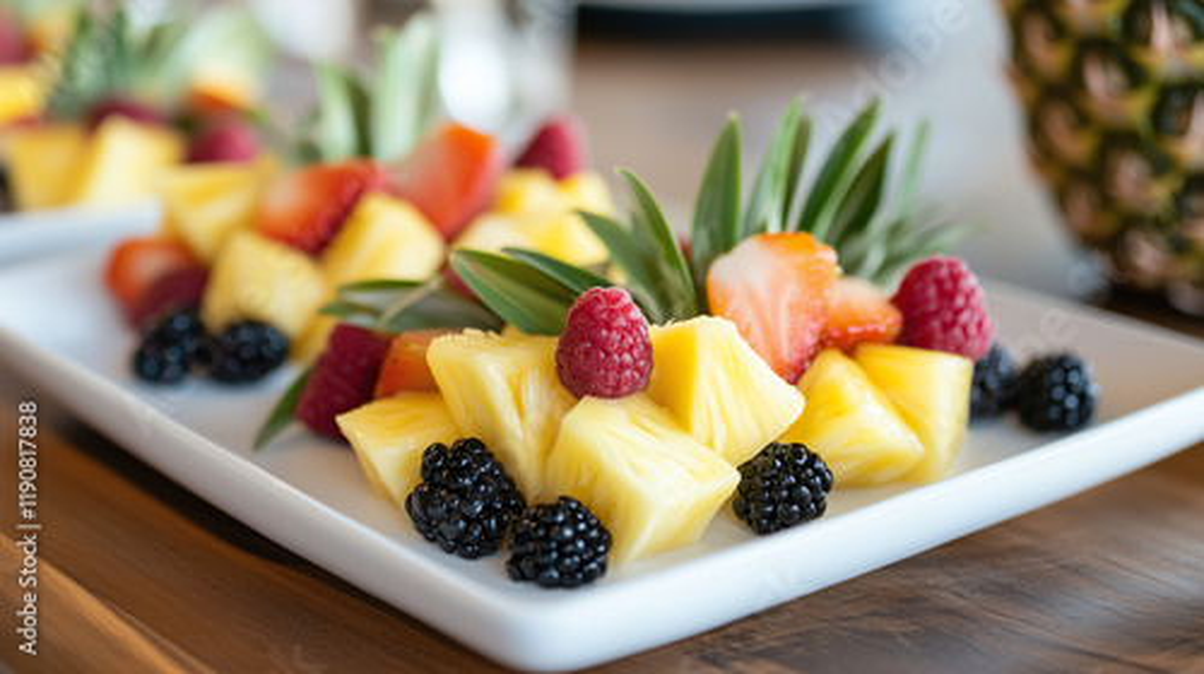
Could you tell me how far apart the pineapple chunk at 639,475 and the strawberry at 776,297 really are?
Around 6.4 cm, point to point.
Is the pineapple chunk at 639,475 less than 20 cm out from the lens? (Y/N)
N.
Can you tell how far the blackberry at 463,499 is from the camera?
Depth: 41.2 cm.
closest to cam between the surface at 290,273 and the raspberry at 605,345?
Pretty sure it's the raspberry at 605,345.
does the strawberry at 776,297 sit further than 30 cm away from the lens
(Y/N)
Y.
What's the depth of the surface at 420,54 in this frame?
Approximately 63.6 cm.
